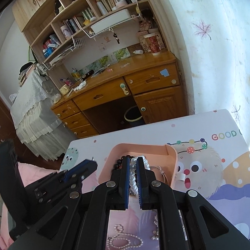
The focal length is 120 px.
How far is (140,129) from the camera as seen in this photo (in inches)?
15.50

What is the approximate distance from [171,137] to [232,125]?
0.662 feet

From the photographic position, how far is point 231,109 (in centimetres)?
25.7

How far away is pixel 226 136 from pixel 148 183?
0.988 ft

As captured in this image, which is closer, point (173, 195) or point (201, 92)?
point (173, 195)

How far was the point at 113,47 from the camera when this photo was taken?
1.055 m

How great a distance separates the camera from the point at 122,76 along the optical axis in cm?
72.6

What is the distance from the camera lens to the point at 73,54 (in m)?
1.135

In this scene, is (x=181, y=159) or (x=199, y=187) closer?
(x=199, y=187)

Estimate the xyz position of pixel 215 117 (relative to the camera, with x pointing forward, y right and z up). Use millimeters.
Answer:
(289, 277, 27)

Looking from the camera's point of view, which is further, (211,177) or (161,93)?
(161,93)

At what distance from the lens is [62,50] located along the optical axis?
3.107ft

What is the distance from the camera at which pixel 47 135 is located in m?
1.324

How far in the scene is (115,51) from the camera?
109.5cm

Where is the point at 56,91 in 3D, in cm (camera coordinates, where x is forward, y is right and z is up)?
(121.6, -82.2, 40.8)

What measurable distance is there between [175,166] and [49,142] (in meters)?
1.722

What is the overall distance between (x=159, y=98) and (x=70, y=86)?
100.8 cm

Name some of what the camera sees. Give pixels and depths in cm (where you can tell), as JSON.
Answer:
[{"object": "tray", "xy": [172, 154], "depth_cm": 25.5}, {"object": "pearls", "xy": [132, 176]}]
